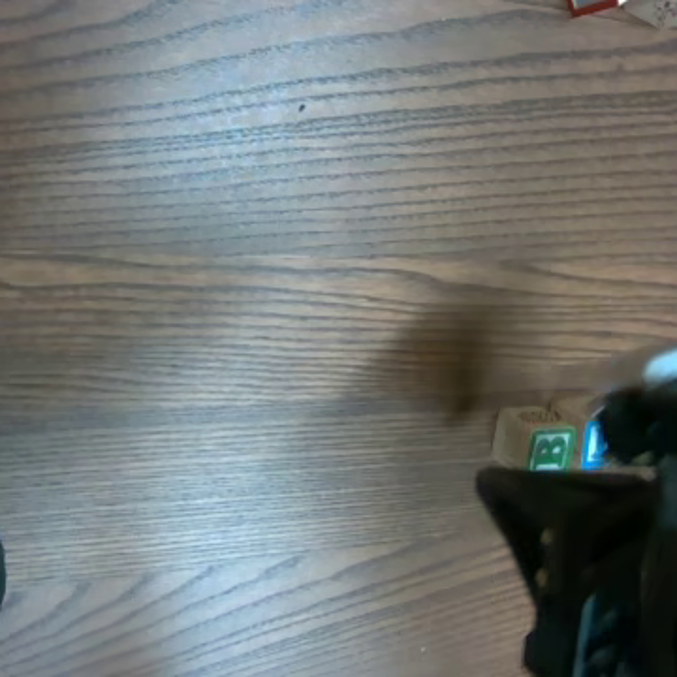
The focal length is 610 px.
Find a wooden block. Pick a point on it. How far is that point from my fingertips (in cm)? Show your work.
Where the fingertips would meet: at (306, 556), depth: about 9.5 cm
Wooden block: at (533, 435), depth: about 33.0 cm
Forward = object depth - fingertip depth = 33.0 - 9.5 = 23.5 cm
Right of the fingertips: about 12.0 cm
Down from the fingertips: about 1.8 cm
Straight-line distance = sqrt(forward^2 + right^2 + down^2) = sqrt(23.5^2 + 12.0^2 + 1.8^2) = 26.4 cm
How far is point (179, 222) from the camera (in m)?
0.264
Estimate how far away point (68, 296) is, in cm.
25.9
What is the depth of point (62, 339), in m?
0.263
